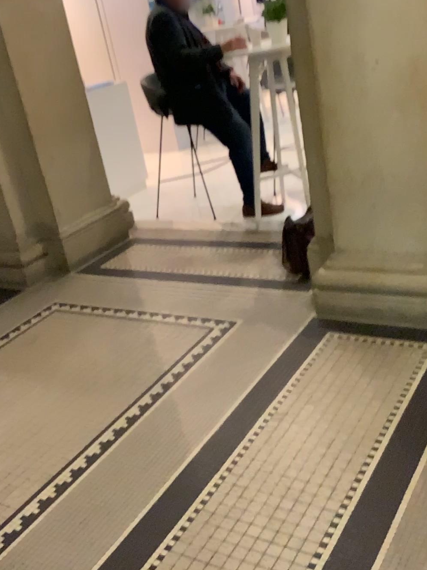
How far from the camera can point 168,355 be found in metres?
3.10

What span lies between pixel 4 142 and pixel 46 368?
1594 millimetres

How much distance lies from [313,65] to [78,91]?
2023mm

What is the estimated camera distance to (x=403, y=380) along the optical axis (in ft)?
8.48

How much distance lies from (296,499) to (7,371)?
1.70m

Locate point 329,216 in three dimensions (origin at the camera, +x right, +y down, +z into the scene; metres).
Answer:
(0.52, -0.30, 3.06)

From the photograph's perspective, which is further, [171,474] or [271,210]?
[271,210]

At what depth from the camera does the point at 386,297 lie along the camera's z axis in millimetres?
2971

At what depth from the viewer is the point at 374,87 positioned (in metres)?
2.70

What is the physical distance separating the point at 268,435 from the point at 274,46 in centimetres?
248

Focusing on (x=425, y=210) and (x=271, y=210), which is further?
(x=271, y=210)

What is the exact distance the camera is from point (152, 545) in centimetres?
205

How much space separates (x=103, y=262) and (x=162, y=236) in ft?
1.45

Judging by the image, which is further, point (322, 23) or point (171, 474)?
point (322, 23)

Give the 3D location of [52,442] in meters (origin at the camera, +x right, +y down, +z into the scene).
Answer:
(-0.61, 0.60, 2.64)

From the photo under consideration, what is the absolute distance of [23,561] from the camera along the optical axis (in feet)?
6.87

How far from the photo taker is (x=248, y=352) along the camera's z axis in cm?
301

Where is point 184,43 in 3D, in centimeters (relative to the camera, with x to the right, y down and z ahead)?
(-18, -152, 429)

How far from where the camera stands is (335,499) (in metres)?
2.09

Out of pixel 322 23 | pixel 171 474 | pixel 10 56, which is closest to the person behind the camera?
pixel 171 474

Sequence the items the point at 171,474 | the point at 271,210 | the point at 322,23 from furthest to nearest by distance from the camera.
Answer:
the point at 271,210
the point at 322,23
the point at 171,474

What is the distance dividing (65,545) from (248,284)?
6.09 feet

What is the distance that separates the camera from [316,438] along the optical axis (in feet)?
7.78
